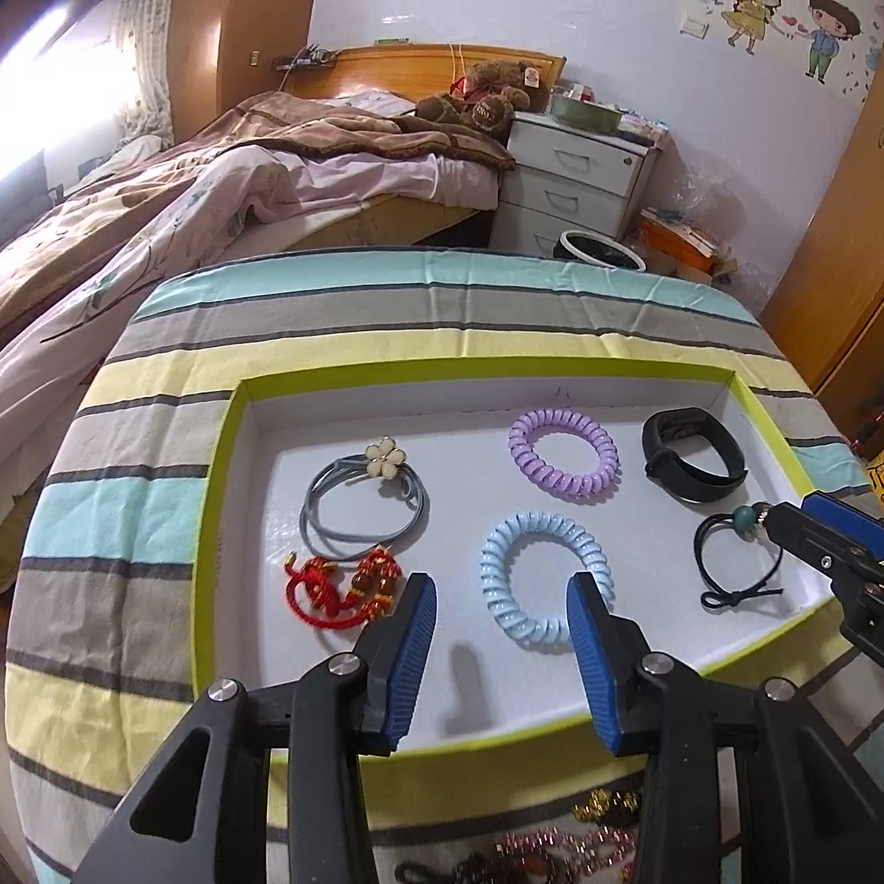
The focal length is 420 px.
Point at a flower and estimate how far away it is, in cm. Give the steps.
Pixel: (386, 458)
Opposite edges: (385, 437), (385, 479)
Size in the image = 479 - 437 = 42 px
Actual size: about 1.7 cm
Depth = focal length * actual size / size in the image = 420 * 1.7 / 42 = 17.0 cm
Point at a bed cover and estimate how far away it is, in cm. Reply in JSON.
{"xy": [148, 443], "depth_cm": 15.8}
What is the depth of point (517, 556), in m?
0.166
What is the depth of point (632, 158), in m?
0.841
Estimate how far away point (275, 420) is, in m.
0.173
